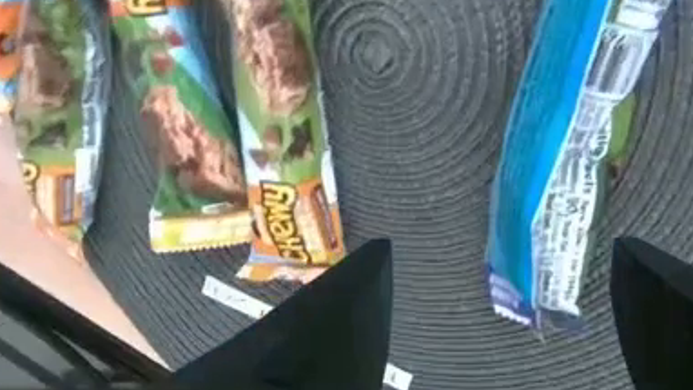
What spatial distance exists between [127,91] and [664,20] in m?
0.20

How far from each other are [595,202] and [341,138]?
0.309 ft

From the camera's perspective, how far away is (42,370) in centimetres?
36.0

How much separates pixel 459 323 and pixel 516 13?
10.7 cm

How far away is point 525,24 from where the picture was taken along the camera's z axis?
0.16 metres

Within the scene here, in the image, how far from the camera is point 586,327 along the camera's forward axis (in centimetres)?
18.1

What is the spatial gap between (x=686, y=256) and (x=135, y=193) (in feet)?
0.73

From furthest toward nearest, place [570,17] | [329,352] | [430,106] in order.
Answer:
1. [430,106]
2. [570,17]
3. [329,352]

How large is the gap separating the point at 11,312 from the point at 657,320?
0.36 metres

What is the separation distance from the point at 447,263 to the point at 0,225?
0.25 meters

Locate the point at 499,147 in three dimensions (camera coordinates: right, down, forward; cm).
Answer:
(4.8, -1.5, 17.9)

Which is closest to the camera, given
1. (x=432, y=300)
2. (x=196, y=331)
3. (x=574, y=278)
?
(x=574, y=278)

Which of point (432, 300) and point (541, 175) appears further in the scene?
point (432, 300)

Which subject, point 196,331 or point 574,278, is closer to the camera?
point 574,278

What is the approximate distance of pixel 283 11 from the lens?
0.18m

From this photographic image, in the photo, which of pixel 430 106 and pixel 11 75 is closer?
pixel 430 106

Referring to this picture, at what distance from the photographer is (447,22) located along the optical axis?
0.578 feet

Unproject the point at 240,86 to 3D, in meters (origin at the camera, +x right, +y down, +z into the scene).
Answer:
(-0.033, -0.036, 0.197)

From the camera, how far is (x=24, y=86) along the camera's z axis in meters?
0.25

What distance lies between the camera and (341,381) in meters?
0.08

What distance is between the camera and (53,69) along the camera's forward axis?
0.24 metres

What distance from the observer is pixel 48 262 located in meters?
0.33

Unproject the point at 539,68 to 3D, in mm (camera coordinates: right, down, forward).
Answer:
(51, -33, 146)
